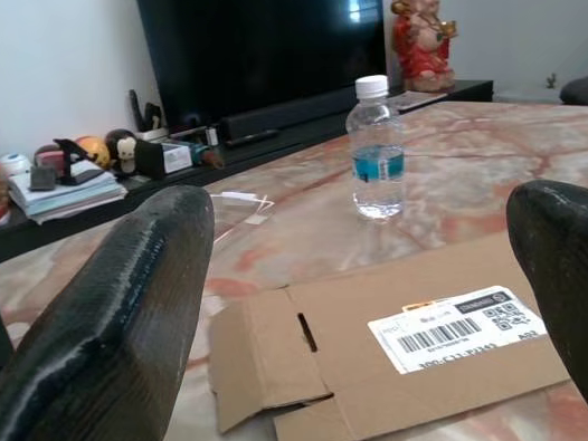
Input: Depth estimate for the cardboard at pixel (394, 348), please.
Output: ~0.258 m
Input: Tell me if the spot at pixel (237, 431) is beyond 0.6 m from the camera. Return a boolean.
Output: false
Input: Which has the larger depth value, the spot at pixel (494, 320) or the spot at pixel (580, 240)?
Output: the spot at pixel (494, 320)
